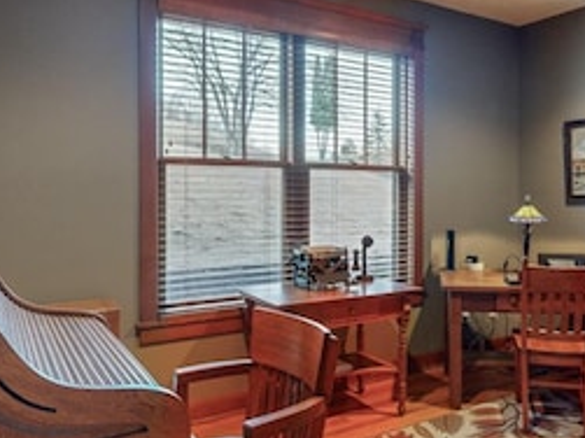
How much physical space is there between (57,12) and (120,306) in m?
1.49

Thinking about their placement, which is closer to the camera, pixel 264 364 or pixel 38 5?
pixel 264 364

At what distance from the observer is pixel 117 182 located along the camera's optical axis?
315cm

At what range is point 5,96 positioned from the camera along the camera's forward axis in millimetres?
2897

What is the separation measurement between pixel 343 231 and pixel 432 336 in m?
1.06

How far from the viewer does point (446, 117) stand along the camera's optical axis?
4.09m

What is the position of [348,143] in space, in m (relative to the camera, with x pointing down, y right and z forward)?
(-0.51, 0.40, 3.79)

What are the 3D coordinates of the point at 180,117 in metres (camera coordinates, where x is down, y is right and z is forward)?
(-0.57, -0.59, 3.31)

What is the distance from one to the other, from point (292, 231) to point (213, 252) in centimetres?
52

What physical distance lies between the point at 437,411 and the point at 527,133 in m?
2.30

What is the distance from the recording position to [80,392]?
0.99 m

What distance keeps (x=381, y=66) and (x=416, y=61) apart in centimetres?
27

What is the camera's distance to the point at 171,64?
3.26 meters

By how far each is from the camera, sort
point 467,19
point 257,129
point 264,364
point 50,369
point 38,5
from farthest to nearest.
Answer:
point 467,19 → point 257,129 → point 38,5 → point 264,364 → point 50,369

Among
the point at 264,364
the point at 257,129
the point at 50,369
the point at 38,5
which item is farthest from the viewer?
the point at 257,129

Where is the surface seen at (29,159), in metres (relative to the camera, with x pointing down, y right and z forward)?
(-0.30, -1.23, 2.97)

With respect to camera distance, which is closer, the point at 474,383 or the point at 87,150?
the point at 87,150

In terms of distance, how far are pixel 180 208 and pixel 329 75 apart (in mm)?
1269

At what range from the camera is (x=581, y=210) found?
12.9 feet

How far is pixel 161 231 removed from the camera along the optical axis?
3282 mm

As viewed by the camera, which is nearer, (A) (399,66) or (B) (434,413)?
(B) (434,413)

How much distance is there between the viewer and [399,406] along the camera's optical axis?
3.32 metres

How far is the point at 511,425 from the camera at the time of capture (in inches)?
121
